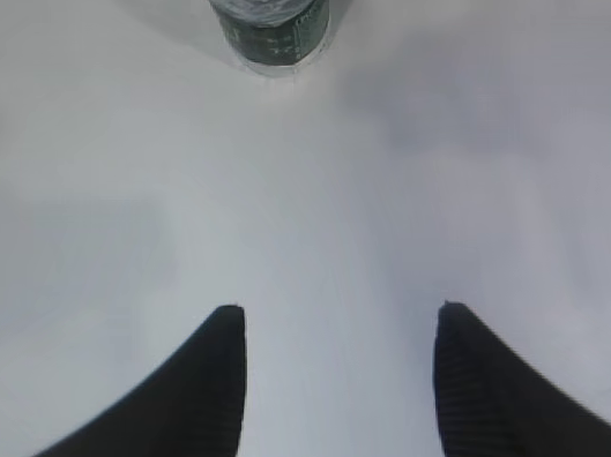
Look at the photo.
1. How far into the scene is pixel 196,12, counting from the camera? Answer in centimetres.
33.7 centimetres
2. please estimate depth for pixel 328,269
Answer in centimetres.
32.2 centimetres
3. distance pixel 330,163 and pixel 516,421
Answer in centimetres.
25.7 centimetres
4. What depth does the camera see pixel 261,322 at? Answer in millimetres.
322 millimetres
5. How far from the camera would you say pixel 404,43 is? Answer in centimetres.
32.9 centimetres
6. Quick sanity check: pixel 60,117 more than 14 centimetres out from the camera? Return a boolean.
true
